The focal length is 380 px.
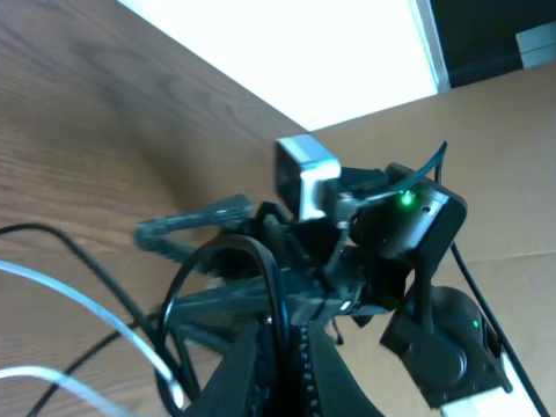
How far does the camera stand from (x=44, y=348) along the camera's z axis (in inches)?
14.57

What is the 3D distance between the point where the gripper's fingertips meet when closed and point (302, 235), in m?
0.15

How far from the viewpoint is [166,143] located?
0.57 meters

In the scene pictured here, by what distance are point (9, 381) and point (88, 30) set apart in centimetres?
40.7

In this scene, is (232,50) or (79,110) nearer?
(79,110)

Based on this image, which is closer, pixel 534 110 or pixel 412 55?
pixel 412 55

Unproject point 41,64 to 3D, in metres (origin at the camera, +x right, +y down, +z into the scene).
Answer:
(-0.261, -0.159, 0.416)

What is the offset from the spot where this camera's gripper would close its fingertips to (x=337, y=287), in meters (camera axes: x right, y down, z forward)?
(0.036, 0.015, 0.136)

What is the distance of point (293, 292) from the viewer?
8.00 inches

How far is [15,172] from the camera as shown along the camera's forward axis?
37.5cm

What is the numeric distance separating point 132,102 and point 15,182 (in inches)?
7.90

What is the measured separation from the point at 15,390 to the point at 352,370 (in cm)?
77.5

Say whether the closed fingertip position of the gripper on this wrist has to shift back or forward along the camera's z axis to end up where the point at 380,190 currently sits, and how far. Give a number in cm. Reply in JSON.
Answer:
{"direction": "forward", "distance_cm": 13.8}

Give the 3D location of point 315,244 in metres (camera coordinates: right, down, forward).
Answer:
(0.024, 0.023, 0.241)

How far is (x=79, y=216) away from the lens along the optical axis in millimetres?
426

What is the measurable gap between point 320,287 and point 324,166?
0.234ft

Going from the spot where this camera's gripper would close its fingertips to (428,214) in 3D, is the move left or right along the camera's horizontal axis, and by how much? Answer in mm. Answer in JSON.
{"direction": "right", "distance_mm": 103}

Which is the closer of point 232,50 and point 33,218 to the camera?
point 33,218

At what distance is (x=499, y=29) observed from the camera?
0.80 m

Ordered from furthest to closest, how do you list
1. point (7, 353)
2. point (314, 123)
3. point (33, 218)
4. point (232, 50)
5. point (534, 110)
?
point (314, 123), point (534, 110), point (232, 50), point (33, 218), point (7, 353)

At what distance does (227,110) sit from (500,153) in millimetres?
609

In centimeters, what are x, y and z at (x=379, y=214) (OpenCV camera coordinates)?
(7.3, 0.5, 27.0)

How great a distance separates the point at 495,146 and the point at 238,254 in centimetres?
78.8

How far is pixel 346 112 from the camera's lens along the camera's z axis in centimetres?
98.6

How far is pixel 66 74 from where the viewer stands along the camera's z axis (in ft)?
1.44

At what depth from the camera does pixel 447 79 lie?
878mm

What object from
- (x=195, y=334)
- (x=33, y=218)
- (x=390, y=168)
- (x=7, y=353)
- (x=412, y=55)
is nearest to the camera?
(x=195, y=334)
